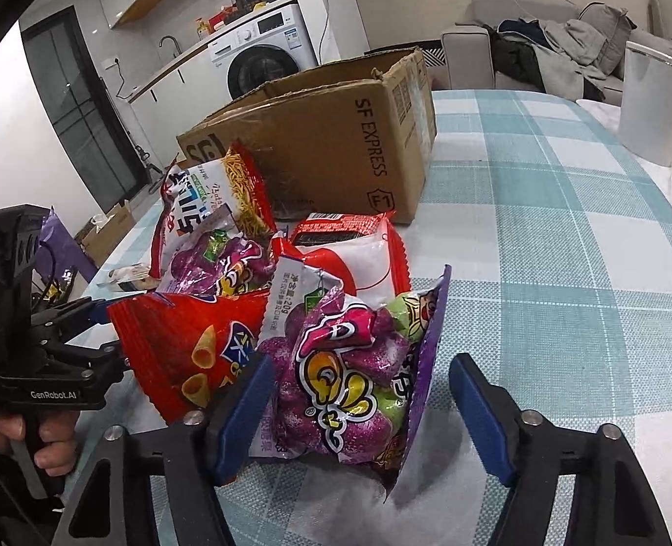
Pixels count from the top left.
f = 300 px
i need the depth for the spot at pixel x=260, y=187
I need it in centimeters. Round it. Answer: about 19 cm
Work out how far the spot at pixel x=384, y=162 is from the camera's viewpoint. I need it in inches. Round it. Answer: about 6 in
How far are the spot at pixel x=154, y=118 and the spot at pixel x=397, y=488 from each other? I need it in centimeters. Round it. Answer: about 251 cm
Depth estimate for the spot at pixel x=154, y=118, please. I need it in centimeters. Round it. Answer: about 175 cm
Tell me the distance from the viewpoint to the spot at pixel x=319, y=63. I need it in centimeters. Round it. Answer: about 121 cm
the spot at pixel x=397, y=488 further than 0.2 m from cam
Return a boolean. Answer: false
